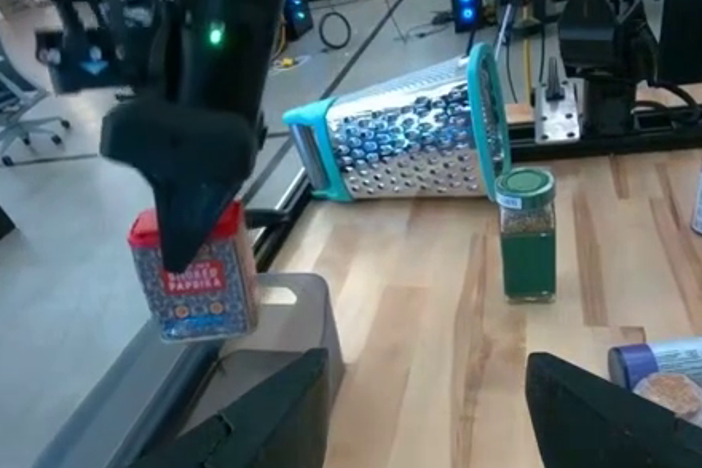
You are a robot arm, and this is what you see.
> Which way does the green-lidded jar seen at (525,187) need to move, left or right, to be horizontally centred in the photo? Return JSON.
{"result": "left"}
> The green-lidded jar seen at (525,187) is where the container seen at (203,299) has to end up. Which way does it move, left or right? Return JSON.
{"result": "right"}
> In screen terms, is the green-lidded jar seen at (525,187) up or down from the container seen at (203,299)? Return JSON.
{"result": "up"}
